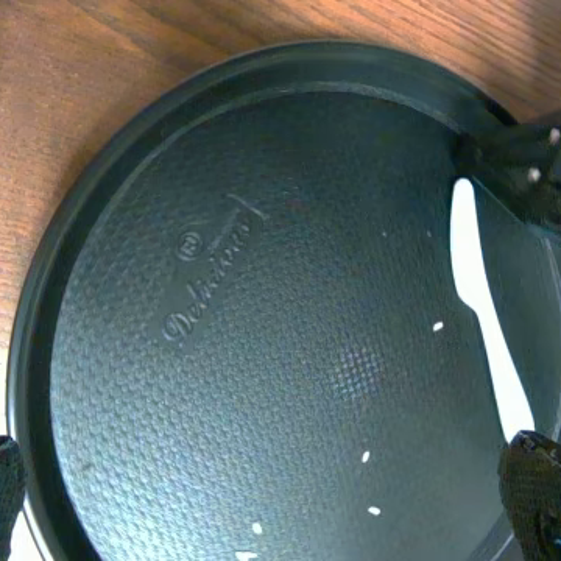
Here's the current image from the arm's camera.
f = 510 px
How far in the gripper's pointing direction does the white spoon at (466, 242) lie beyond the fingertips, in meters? 0.218
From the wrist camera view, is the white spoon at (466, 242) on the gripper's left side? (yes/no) No.
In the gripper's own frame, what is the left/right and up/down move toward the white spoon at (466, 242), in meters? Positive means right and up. [0.124, -0.042]
